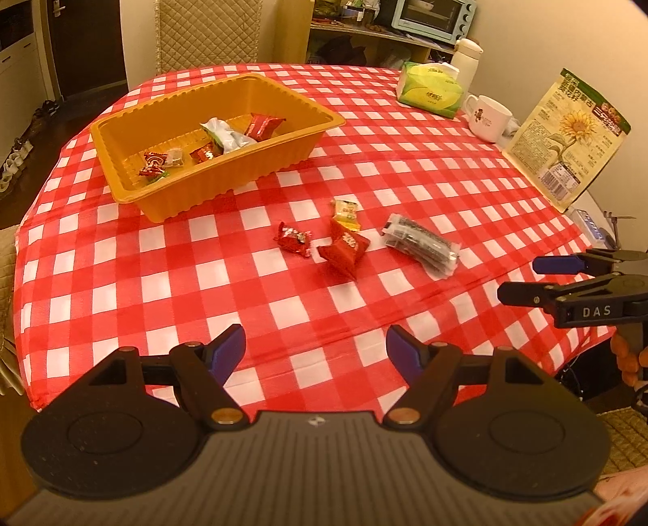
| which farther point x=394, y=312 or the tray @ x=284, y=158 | the tray @ x=284, y=158 |
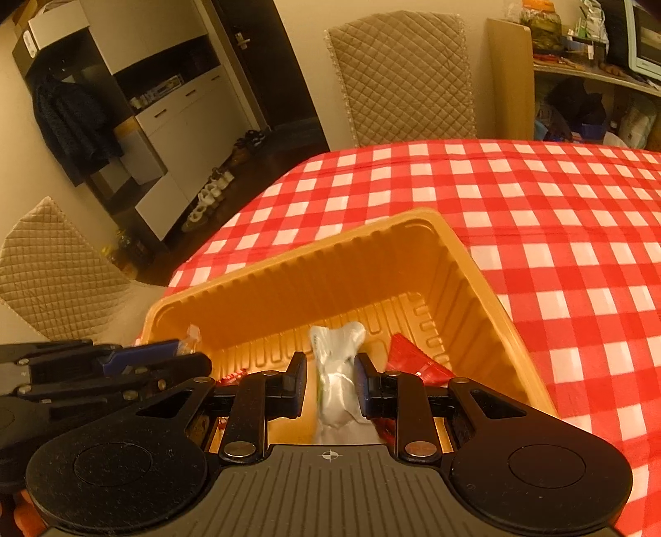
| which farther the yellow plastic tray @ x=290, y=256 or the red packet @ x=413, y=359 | the yellow plastic tray |
